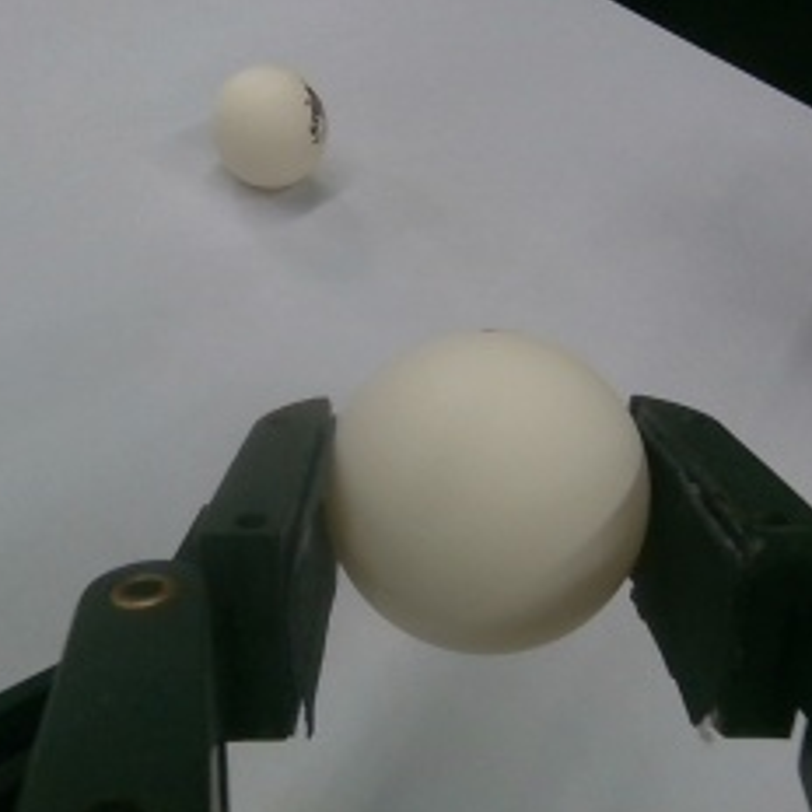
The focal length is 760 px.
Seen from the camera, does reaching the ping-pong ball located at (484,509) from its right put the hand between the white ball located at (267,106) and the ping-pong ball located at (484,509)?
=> no
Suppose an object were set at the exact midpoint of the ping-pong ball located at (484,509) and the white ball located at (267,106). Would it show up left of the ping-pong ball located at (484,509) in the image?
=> yes
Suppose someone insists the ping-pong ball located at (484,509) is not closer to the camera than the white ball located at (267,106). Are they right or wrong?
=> wrong
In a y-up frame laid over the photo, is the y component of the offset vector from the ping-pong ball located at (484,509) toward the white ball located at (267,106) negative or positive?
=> positive
